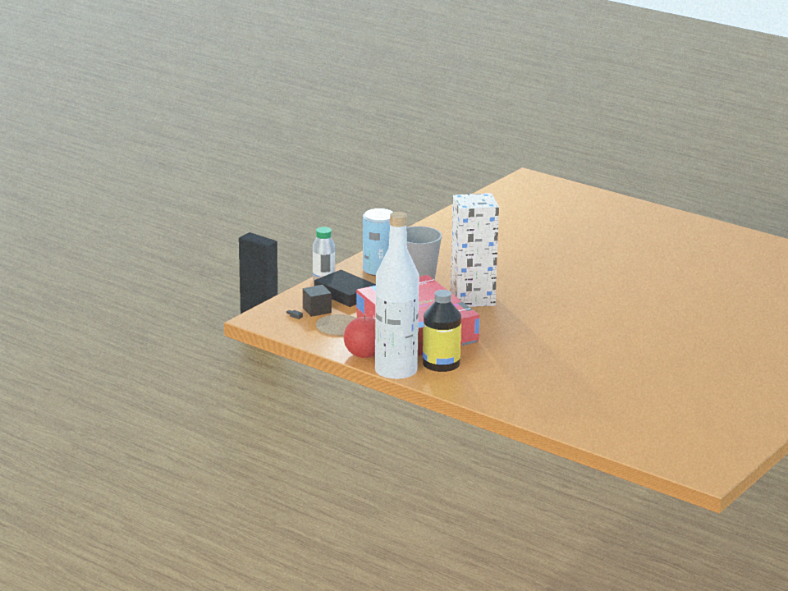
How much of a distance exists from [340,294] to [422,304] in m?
0.203

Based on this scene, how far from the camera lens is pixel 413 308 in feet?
11.183

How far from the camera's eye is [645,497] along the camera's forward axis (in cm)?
459.9

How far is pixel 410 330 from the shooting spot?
11.230 feet

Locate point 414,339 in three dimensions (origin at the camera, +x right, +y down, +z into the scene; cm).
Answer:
(3.7, 7.8, 344.1)

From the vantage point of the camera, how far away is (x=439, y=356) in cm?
346.7

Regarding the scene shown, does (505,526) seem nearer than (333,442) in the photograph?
Yes

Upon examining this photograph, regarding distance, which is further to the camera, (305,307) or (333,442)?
(333,442)

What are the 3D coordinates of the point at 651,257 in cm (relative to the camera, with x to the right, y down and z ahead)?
(52.7, -7.8, 395.5)

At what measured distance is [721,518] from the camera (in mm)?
4519

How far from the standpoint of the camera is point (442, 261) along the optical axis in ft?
12.871

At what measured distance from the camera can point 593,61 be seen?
7.619 metres

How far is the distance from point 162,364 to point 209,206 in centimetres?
111.5

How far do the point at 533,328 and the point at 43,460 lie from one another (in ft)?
5.223

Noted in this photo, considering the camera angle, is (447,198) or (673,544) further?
(447,198)

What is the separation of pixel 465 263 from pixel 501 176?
282.8 cm

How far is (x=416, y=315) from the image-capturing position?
342.6 cm

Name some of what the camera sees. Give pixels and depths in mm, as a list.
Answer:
- bottle (323, 254): 3788 mm
